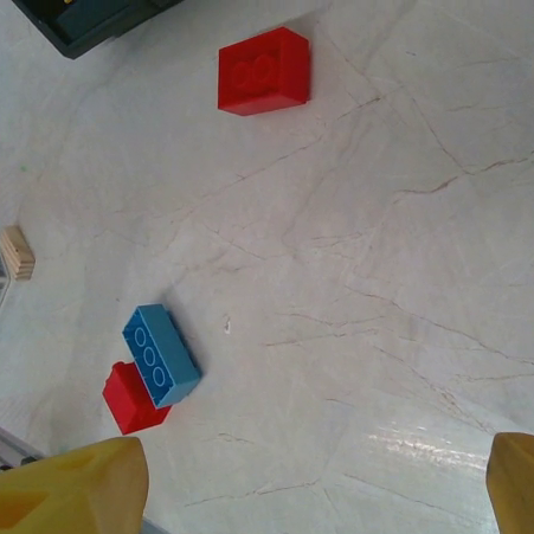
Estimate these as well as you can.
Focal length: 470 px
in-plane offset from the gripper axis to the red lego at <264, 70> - Left by 24 mm, then up by 67 mm
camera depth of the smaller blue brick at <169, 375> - 304 mm
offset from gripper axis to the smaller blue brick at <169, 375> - Left by 93 mm, then down by 115 mm
